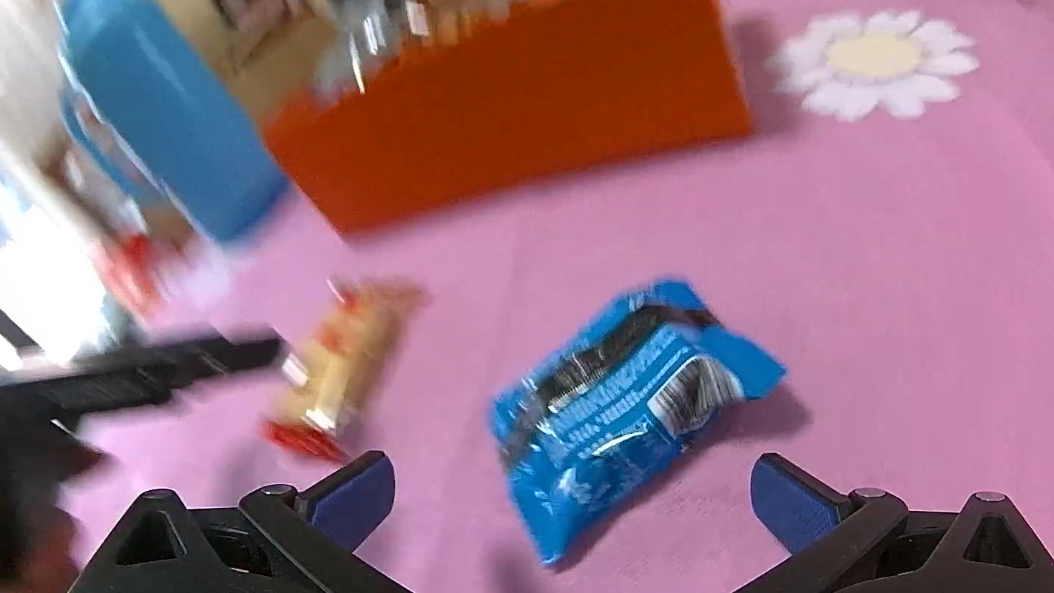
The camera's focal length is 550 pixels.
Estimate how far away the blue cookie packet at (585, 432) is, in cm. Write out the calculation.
True span ≈ 8.7 cm
Edge pixels: (510, 494), (721, 323)
Span in pixels = √((721 − 510)² + (494 − 323)²) = 272 px
Distance = focal length × true span ÷ span in pixels = 550 × 8.7 ÷ 272 = 17.6 cm
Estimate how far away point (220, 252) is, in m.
0.57
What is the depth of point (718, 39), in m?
0.22
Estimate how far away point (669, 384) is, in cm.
15.6
